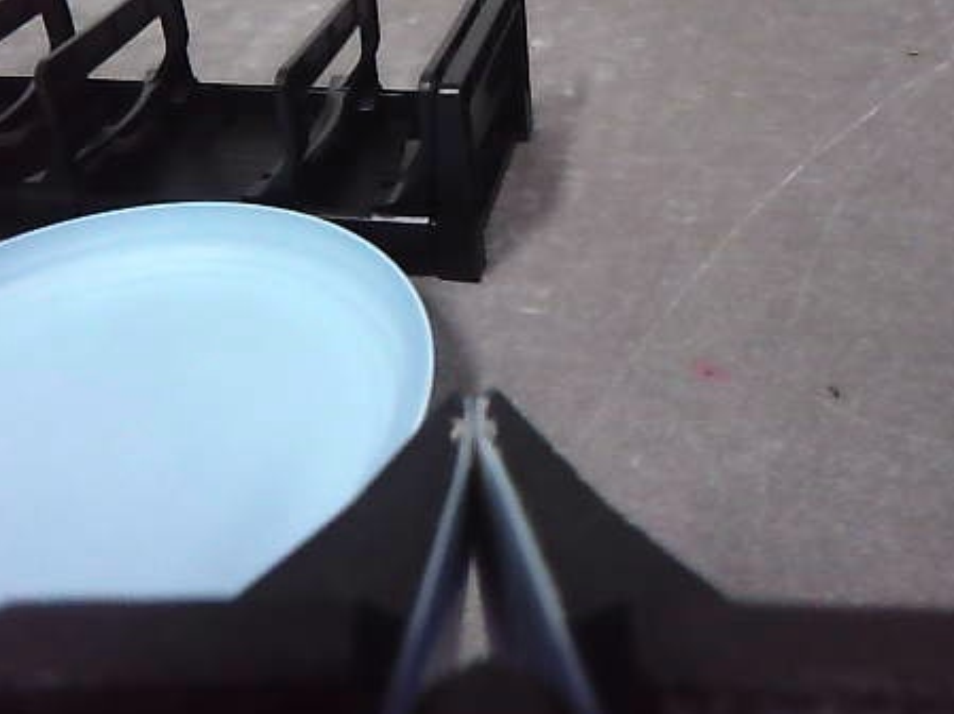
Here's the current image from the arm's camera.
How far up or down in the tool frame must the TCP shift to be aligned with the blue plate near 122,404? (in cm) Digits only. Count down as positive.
9.5
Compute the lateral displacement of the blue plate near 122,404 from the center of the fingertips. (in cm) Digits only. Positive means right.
-11.5
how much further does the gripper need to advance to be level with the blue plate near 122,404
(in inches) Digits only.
6.2
